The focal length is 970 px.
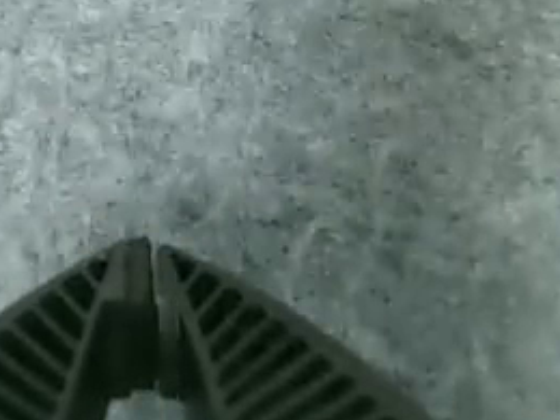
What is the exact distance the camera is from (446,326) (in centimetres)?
16.2

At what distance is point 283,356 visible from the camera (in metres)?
0.109

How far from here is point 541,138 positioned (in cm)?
16.9

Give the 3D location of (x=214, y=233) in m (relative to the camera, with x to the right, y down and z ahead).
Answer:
(-0.011, 0.004, 0.159)

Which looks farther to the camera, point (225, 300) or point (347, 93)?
point (347, 93)

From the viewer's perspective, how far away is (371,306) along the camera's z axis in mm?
161

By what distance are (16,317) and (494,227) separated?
3.33 inches

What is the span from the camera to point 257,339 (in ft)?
0.364

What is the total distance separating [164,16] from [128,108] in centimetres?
1.8

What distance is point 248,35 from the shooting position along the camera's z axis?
0.166 m

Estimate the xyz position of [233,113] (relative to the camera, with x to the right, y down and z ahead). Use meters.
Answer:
(-0.008, -0.016, 0.163)

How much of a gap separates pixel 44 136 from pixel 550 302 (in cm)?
8.7

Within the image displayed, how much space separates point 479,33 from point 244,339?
0.085 meters

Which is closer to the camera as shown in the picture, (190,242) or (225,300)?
(225,300)

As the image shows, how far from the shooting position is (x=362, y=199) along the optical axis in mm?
163

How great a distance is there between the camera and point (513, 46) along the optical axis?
0.172 m

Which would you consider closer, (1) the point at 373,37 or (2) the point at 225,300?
(2) the point at 225,300

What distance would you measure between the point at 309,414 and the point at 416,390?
2.52 inches

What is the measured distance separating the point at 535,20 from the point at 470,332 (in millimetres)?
56

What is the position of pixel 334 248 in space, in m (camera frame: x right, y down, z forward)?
(0.009, 0.006, 0.161)

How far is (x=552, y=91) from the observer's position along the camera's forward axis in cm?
17.1
